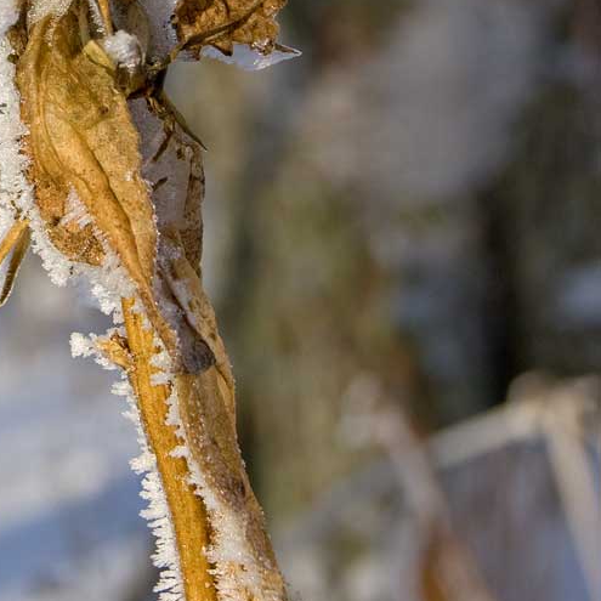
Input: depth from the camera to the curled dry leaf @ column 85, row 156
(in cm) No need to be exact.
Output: 20cm.
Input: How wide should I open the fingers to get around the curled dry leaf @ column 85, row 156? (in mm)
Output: 11mm.
